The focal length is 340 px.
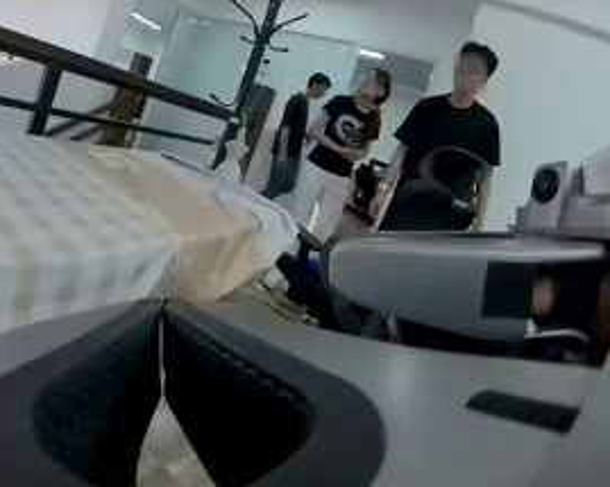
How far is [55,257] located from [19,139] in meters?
0.546

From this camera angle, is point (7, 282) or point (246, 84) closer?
point (7, 282)

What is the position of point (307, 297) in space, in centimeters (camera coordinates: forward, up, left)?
(141.4, -20.8, -1.2)

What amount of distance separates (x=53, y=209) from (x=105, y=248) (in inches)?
4.89

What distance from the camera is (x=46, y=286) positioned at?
35.6cm

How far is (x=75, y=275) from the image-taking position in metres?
0.395

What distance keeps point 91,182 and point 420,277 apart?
0.713 m

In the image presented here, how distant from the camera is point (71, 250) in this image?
0.389m

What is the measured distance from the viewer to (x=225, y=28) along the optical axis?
13.016 feet

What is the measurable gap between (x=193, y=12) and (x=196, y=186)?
170.12 inches

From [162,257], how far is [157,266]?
1.8 cm

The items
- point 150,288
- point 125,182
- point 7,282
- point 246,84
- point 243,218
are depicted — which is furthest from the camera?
point 246,84

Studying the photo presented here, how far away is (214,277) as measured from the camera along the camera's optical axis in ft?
2.617

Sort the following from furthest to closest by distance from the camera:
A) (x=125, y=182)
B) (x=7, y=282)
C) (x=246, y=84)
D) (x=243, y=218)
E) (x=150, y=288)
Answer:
(x=246, y=84) → (x=243, y=218) → (x=125, y=182) → (x=150, y=288) → (x=7, y=282)

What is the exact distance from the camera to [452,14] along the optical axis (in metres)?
2.203

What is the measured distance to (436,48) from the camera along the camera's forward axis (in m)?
3.224

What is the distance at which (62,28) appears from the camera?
281.5cm

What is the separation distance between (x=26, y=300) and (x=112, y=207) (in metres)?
0.288

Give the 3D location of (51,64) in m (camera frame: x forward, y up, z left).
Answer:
(0.780, 0.555, 0.784)

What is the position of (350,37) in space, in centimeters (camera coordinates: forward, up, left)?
(359.8, 223.8, -66.2)

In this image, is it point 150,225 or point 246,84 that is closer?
point 150,225

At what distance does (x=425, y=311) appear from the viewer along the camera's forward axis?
12.8cm
